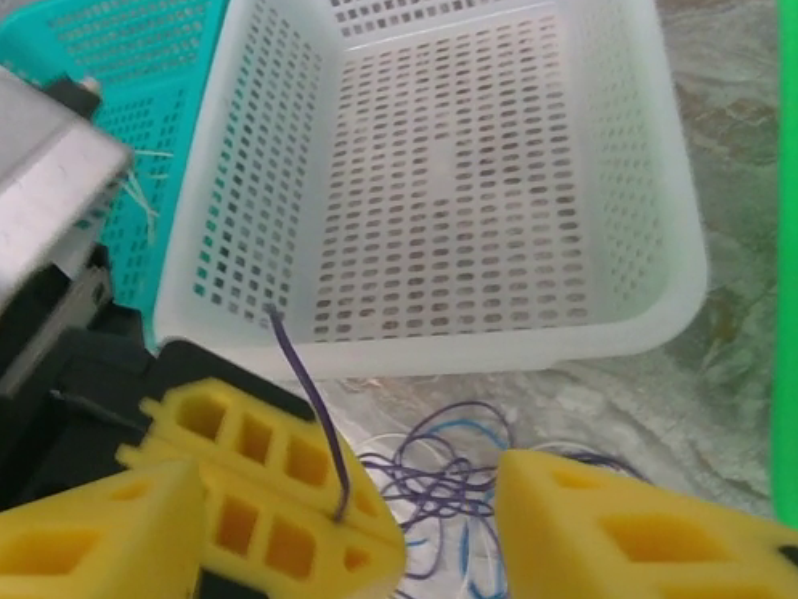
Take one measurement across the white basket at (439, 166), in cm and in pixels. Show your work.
Physical span ≈ 26.3 cm
Opposite edges: (188, 167), (671, 89)
Apparent span = √((671 - 188)² + (167 - 89)²) = 489 px
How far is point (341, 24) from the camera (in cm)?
51.6
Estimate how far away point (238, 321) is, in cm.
37.5
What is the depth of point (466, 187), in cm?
42.5
